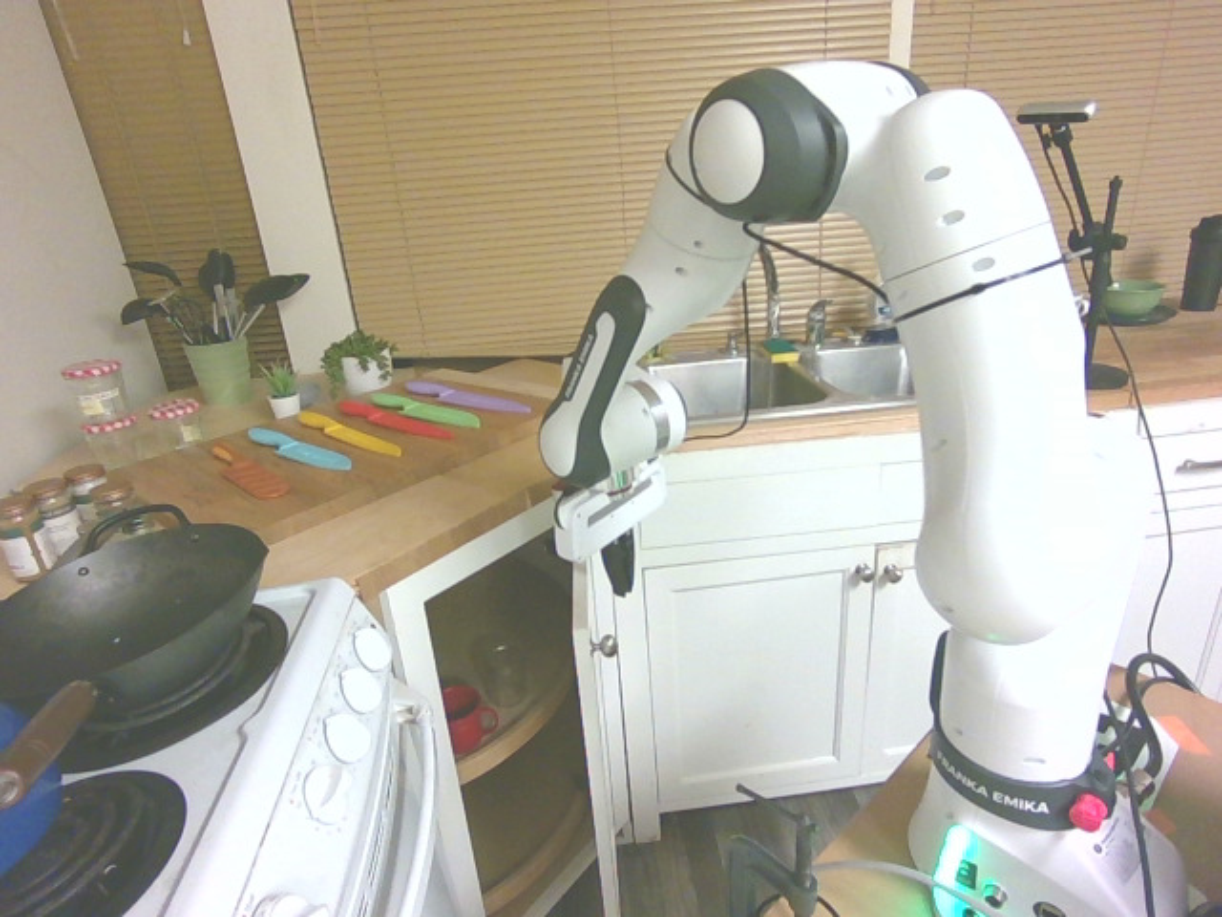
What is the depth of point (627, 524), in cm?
102.3
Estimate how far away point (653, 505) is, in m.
1.063
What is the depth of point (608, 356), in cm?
74.3
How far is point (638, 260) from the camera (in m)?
0.719
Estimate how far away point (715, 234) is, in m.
0.665
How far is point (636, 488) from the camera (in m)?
1.033
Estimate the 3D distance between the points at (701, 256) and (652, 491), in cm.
43.8
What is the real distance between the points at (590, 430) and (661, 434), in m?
0.107
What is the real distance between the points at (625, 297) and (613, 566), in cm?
43.9
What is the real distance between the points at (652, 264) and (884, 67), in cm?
24.4
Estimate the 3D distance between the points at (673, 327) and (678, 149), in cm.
16.0
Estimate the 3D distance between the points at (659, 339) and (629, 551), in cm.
39.5
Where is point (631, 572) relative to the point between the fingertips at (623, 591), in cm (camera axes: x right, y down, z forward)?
1.0, -2.9, -1.1
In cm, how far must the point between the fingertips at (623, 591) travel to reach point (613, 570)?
4.6
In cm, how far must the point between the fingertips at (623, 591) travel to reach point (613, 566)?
5.3
